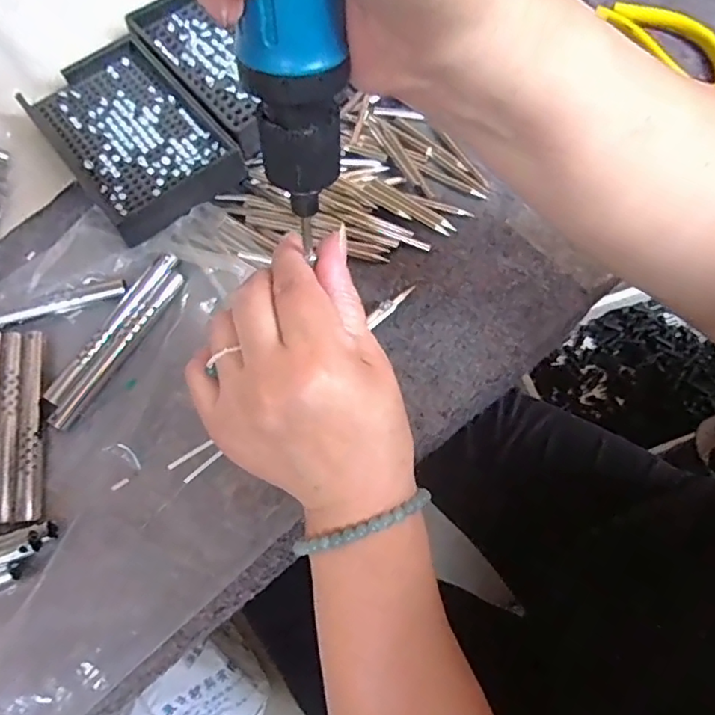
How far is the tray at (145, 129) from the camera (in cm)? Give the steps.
Edge pixels: (76, 63), (186, 214)
Actual span ≈ 12.2 cm
Span in pixels = √((186 − 76)² + (214 − 63)²) = 187 px
Focal length ≈ 570 px
Depth = focal length × actual span ÷ span in pixels = 570 × 12.2 ÷ 187 = 37.2 cm
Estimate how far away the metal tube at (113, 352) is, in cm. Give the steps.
Edge pixels: (179, 261), (47, 424)
Actual span ≈ 12.3 cm
Span in pixels = √((179 − 47)² + (424 − 261)²) = 210 px
Depth = focal length × actual span ÷ span in pixels = 570 × 12.3 ÷ 210 = 33.4 cm
